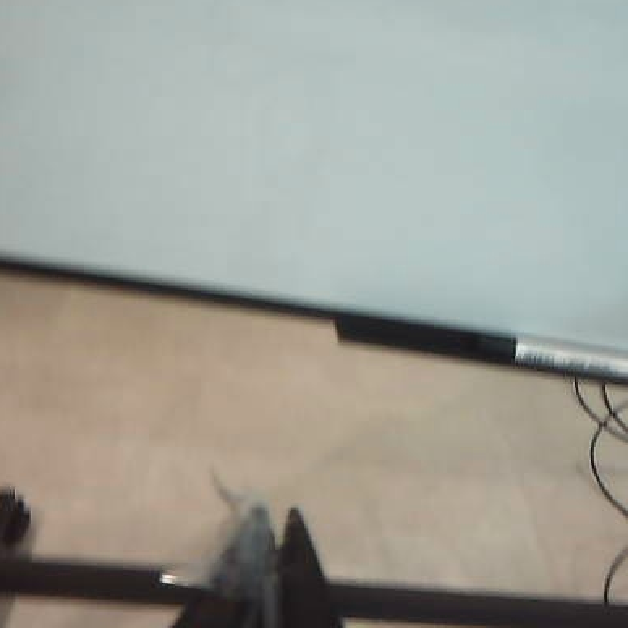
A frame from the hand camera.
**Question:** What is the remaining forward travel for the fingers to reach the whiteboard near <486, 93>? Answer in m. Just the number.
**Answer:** 0.385

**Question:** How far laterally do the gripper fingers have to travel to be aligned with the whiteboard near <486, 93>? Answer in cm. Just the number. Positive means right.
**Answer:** 9.5

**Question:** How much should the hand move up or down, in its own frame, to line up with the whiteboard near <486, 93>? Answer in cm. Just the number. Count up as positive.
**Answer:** -6.3

